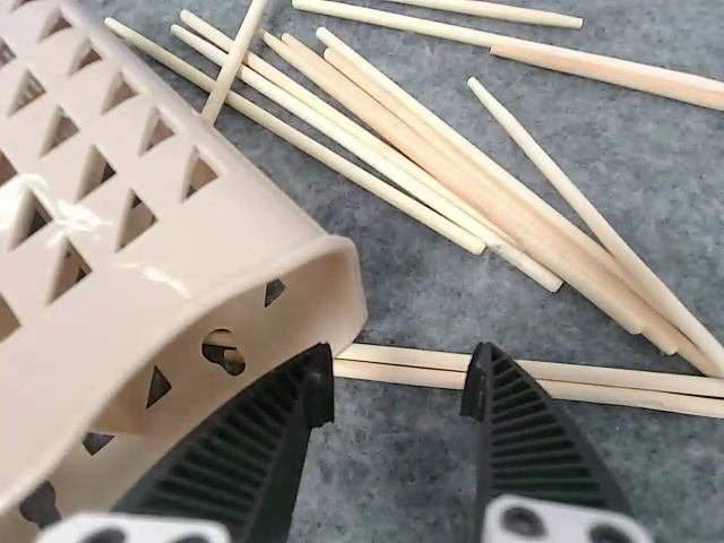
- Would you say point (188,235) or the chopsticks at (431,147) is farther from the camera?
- The chopsticks at (431,147)
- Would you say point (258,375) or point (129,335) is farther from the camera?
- Point (258,375)
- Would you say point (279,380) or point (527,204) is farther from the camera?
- Point (527,204)
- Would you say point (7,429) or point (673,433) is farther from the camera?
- Point (673,433)
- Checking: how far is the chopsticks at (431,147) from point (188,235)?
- About 4.8 inches
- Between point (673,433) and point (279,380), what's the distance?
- About 4.9 inches
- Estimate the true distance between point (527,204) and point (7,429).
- About 6.4 inches
